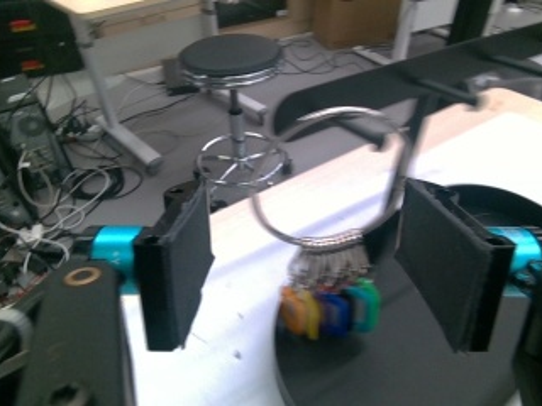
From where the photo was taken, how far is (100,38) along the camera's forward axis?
1.461 m

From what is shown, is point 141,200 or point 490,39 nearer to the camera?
point 490,39

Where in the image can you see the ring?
(327, 181)

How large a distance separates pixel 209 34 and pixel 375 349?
172.7 centimetres

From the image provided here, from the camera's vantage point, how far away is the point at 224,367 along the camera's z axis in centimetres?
27.1

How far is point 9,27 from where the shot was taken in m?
2.030

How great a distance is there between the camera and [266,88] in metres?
2.029

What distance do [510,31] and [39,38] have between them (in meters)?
2.543

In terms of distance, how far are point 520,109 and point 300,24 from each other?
238.3 centimetres

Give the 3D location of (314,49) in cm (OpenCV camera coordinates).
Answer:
(29.0, -102.7, 245.7)

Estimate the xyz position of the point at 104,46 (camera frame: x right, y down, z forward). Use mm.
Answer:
(-668, -628, 1469)

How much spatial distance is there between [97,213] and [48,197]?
0.234 meters

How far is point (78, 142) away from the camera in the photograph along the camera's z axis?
168.0cm

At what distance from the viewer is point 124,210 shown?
134.0 cm

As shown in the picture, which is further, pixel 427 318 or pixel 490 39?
pixel 427 318

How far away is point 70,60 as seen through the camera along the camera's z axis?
223.7 cm

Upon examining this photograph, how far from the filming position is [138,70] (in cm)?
226.2

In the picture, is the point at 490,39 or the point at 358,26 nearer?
the point at 490,39
